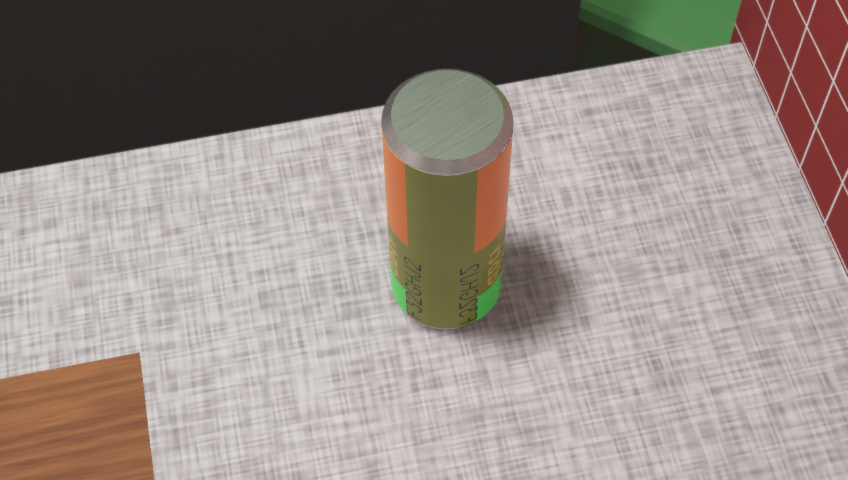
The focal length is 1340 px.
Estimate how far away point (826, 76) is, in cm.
62.9
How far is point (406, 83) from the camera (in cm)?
54.5
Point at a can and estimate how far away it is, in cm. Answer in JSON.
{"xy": [446, 195], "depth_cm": 53.7}
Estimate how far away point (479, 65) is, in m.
1.172
